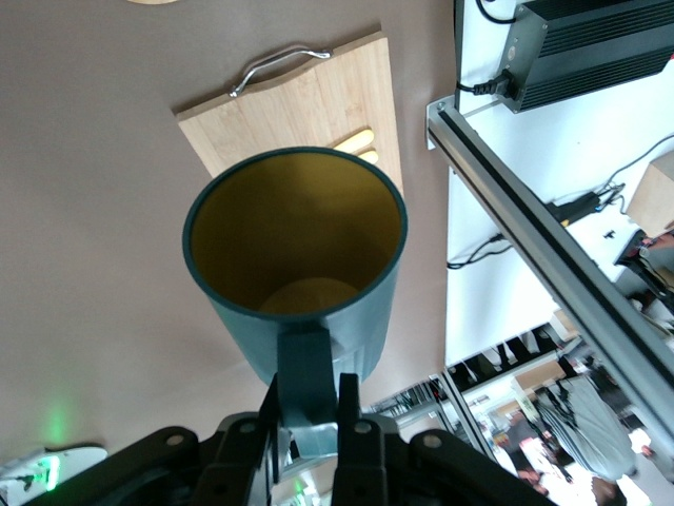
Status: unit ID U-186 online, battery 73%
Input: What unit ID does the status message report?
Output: U-186
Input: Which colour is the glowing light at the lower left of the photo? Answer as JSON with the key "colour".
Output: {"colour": "green"}
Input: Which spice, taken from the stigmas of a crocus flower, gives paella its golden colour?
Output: Saffron
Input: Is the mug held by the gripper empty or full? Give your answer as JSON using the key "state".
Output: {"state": "empty"}
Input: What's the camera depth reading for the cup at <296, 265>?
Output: 226 millimetres
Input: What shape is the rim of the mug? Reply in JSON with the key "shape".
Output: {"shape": "round"}
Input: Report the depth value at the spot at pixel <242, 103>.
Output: 431 millimetres
